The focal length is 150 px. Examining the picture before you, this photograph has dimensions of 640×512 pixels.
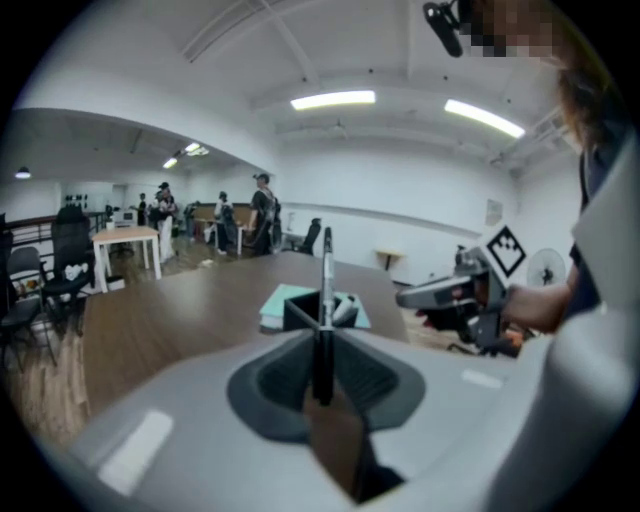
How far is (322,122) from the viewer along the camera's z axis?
2566 mm

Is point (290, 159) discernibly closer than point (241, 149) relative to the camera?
No

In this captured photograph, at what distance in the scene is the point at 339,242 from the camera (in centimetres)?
331.8

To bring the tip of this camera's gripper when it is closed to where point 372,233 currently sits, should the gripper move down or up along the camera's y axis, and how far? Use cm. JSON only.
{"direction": "up", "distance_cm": 52.1}

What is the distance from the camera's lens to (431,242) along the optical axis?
2.617 meters

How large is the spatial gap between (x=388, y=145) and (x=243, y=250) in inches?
172.41

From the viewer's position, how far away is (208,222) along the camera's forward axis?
4.222 m

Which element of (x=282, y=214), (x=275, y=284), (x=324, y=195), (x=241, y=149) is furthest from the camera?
(x=282, y=214)

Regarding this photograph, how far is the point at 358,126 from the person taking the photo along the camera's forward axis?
93.24 inches

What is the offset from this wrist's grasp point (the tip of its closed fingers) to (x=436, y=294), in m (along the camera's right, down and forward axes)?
(0.142, -0.003, 0.056)

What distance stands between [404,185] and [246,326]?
130.45 inches

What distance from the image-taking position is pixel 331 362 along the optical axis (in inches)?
3.83

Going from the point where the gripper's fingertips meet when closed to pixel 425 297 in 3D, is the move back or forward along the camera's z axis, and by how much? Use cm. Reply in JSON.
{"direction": "forward", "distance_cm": 6.5}

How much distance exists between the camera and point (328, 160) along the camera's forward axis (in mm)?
3062

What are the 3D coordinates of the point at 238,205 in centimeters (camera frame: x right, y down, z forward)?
(-252.3, -153.1, 411.4)

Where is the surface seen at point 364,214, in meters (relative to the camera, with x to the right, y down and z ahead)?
(0.892, -0.867, 3.028)

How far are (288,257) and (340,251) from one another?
2.421 m

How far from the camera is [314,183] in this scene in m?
3.262

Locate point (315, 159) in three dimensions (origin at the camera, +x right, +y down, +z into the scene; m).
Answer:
(-0.146, -2.246, 3.158)

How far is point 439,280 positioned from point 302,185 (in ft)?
11.999

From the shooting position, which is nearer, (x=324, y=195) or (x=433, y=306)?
(x=433, y=306)

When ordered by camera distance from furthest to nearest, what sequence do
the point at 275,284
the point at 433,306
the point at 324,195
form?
the point at 324,195 > the point at 275,284 > the point at 433,306

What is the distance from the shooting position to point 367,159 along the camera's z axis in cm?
277.4

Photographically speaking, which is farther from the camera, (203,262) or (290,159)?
(290,159)

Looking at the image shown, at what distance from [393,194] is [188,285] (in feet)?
10.686

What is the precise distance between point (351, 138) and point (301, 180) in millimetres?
1494

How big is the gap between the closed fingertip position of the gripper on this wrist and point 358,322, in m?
0.250
